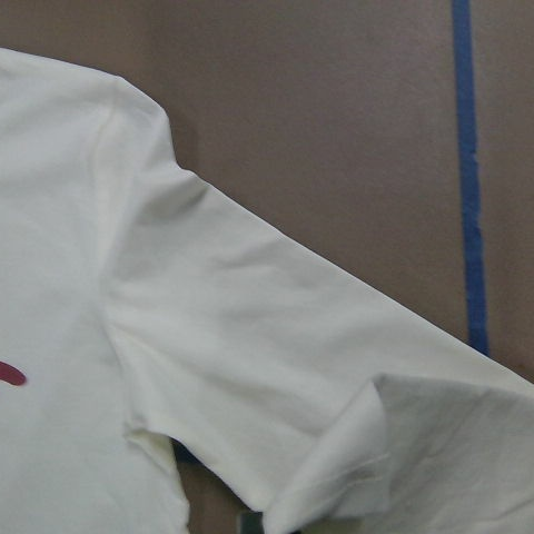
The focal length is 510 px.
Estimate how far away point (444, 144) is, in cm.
30.9
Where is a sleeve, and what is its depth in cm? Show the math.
Pixel: (307, 427)
Opposite edges: (210, 467), (350, 276)
Size in pixels = √((350 - 210)² + (467 - 276)²) = 237 px
Actual size ≈ 13.9 cm
Distance = focal length · actual size / size in pixels = 510 · 13.9 / 237 = 29.9 cm
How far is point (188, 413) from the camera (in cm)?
30.7
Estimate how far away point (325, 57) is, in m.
0.333
